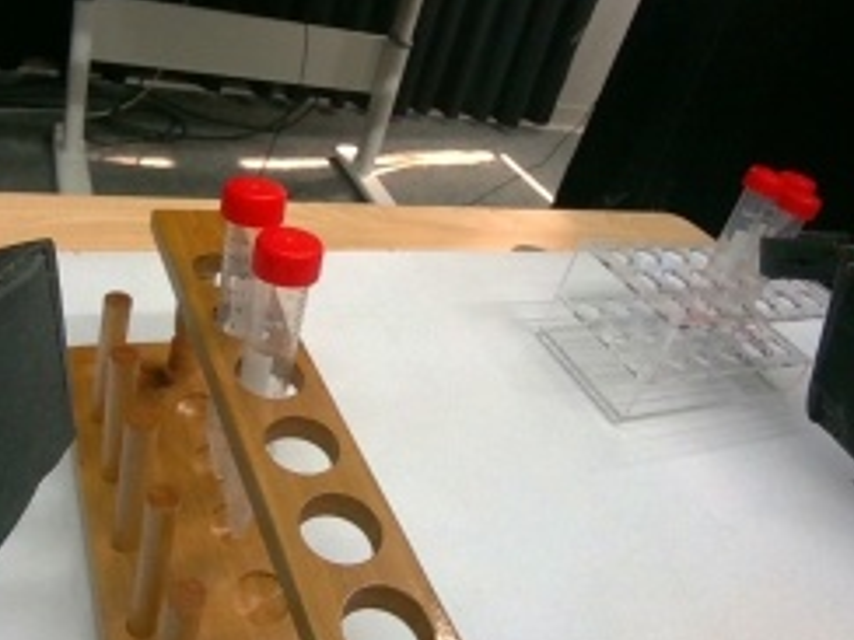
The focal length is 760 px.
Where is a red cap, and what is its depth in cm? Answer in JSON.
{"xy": [288, 250], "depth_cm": 22.5}
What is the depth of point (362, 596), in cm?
18.8
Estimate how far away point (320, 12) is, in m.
2.254
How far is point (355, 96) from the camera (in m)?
2.529
